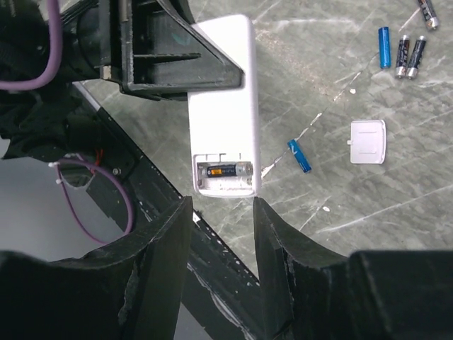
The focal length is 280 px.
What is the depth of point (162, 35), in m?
0.205
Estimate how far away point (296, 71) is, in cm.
34.3
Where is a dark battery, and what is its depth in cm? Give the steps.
Pixel: (417, 53)
Opposite edges: (410, 78), (422, 36)
Span in pixels = sqrt((422 - 410)^2 + (78 - 36)^2) = 44 px
Real span ≈ 4.3 cm
Distance from the camera = focal length * real span / span in pixels = 280 * 4.3 / 44 = 27.4 cm
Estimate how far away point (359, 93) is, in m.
0.320
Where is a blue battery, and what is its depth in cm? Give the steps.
Pixel: (384, 33)
Opposite edges: (383, 27), (385, 67)
Span in pixels = sqrt((385 - 383)^2 + (67 - 27)^2) = 40 px
Real span ≈ 4.3 cm
Distance from the camera = focal length * real span / span in pixels = 280 * 4.3 / 40 = 30.1 cm
